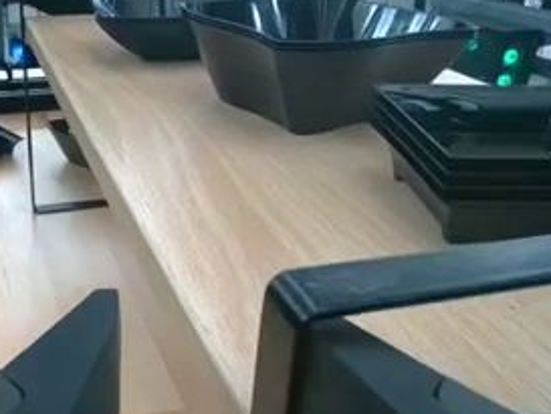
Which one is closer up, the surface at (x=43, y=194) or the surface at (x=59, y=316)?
the surface at (x=59, y=316)
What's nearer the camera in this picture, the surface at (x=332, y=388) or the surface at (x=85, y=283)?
the surface at (x=332, y=388)
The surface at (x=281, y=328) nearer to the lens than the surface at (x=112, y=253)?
yes
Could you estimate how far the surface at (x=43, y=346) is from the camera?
7.8 centimeters
